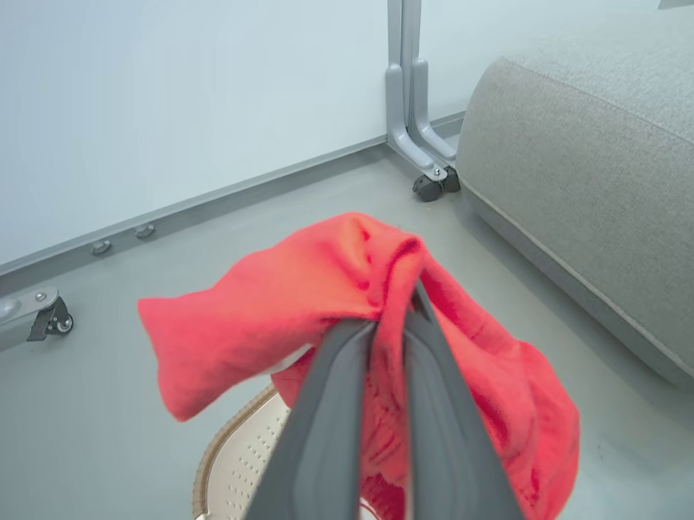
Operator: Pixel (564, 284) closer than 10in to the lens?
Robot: no
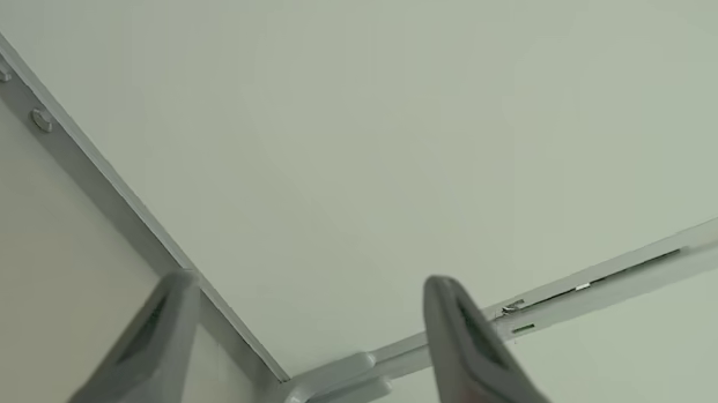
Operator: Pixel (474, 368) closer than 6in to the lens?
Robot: yes
